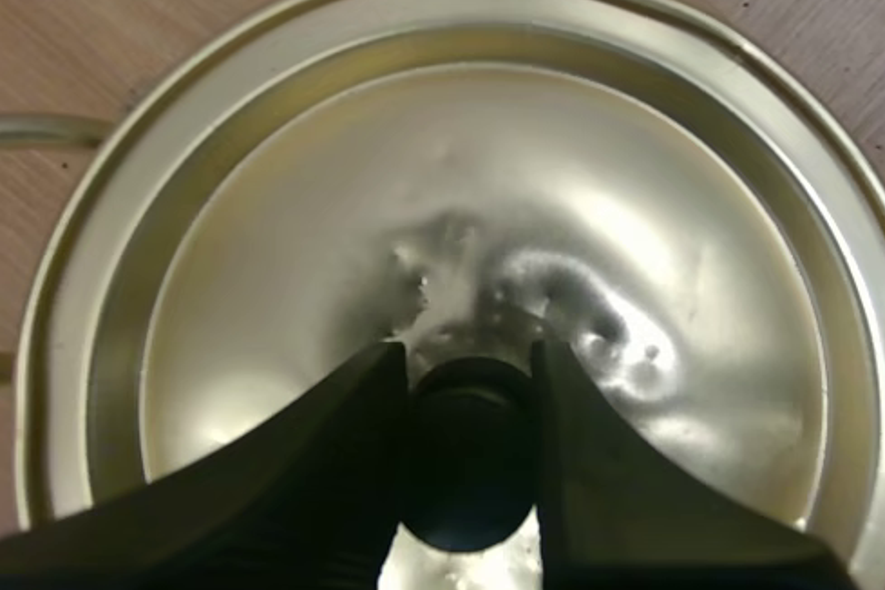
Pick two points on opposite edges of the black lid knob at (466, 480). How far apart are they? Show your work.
Physical size ≈ 3.2 cm
Endpoints: (462, 551), (475, 356)
Size in pixels = √((475 - 462)² + (551 - 356)²) = 195 px
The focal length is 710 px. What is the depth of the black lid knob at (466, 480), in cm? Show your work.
Distance from the camera = focal length · physical size / size in pixels = 710 · 3.2 / 195 = 11.7 cm
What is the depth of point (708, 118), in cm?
13.5
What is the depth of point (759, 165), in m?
0.14
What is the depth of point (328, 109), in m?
0.14
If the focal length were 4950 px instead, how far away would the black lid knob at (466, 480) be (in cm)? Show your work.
Distance from the camera = focal length · physical size / size in pixels = 4950 · 3.2 / 195 = 81.2 cm
